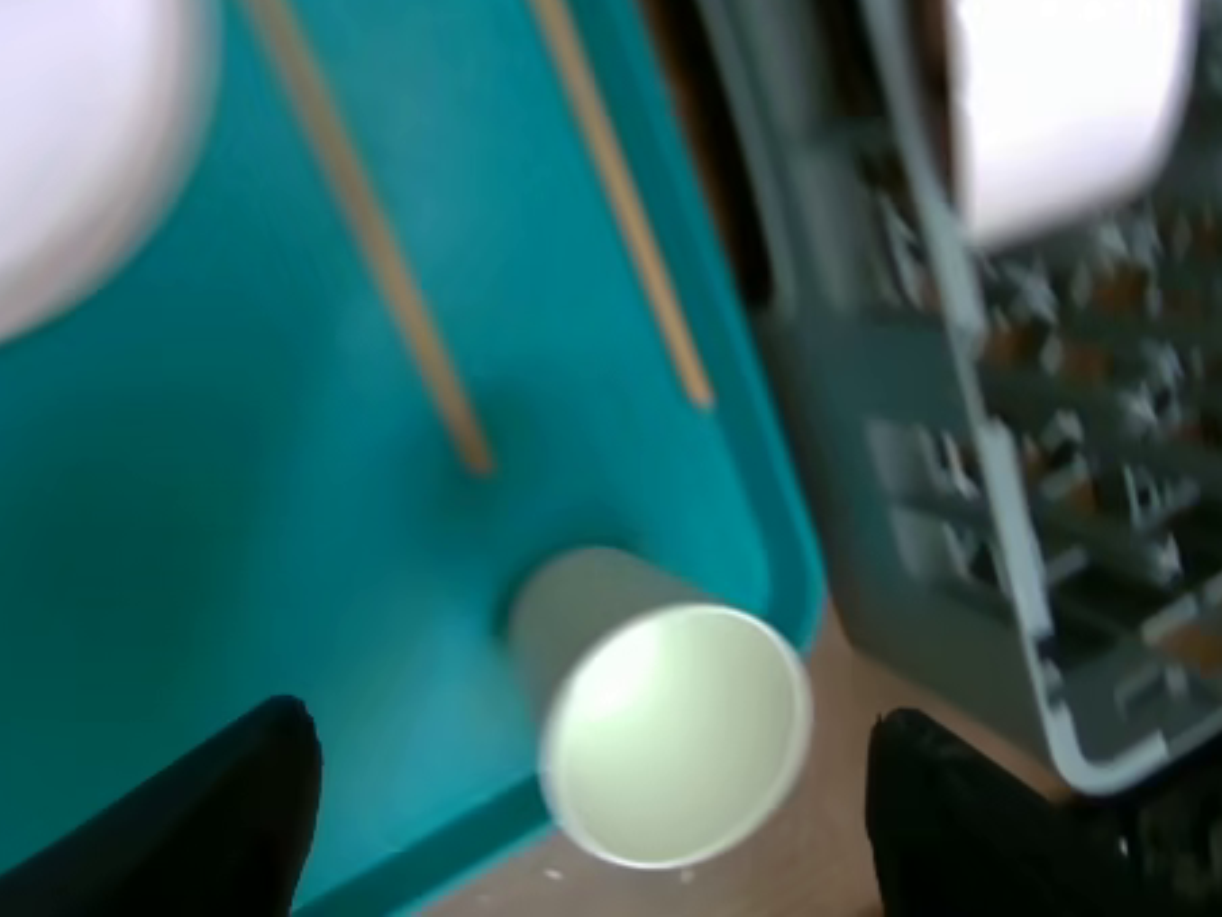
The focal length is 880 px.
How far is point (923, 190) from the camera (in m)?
0.22
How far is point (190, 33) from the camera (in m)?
0.24
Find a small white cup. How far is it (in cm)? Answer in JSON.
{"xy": [663, 677], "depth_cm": 23.6}
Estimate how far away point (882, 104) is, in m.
0.22
